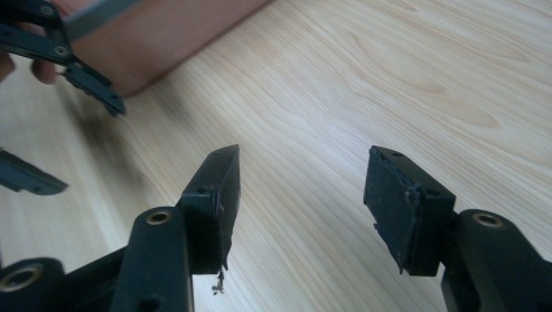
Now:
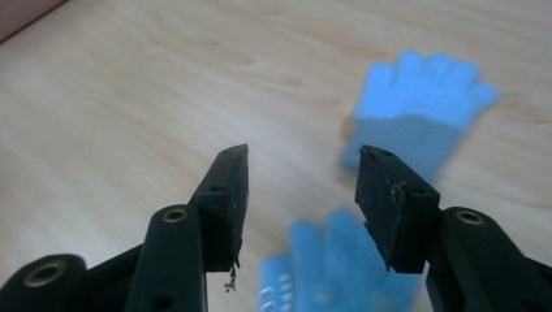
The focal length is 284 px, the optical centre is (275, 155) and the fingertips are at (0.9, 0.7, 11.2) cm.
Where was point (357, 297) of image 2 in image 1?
out of view
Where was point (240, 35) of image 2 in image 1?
[471, 83]
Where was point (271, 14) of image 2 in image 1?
[515, 59]
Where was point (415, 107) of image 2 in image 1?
out of view
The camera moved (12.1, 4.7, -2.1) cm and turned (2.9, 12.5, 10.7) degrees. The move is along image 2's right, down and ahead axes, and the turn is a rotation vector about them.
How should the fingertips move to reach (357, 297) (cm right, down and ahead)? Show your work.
Same point in image 1: out of view, so can't triangulate
Depth by eye ≈ 14.8 cm
Right of the camera = (x − centre x) × depth / focal length = (357 − 275) × 14.8 / 284 = 4.3 cm
Down from the camera = (y − centre y) × depth / focal length = (297 − 155) × 14.8 / 284 = 7.4 cm
From the fingertips = (right, down, depth) − fingertips = (4.3, 7.4, 14.8) − (0.9, 0.7, 11.2) = (3.4, 6.7, 3.6) cm
Between the fingers? no
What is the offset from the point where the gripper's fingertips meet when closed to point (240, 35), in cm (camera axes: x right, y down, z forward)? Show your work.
Same point in image 1: (471, 83)
Lens distortion: small
Without the rotation = (471, 83) rotated by (-2.9, -12.5, -10.7) degrees = (376, 79)
Parallax in x = 376 − 240 = 136 px
Pixels from centre = 376 − 275 = 101 px
Depth = (focal length × move right − pixels from centre × move ahead) / parallax = (284 × 12.1 − 101 × (-2.1)) / 136 = (3436.4 − (-212.1)) / 136 = 3648.5 / 136 = 26.8 cm
Right of the camera = (x − centre x) × depth / focal length = (240 − 275) × 26.8 / 284 = -3.3 cm
Down from the camera = (y − centre y) × depth / focal length = (35 − 155) × 26.8 / 284 = -11.3 cm
From the fingertips = (right, down, depth) − fingertips = (-3.3, -11.3, 26.8) − (0.9, 0.7, 11.2) = (-4.2, -12.0, 15.6) cm
Between the fingers? no
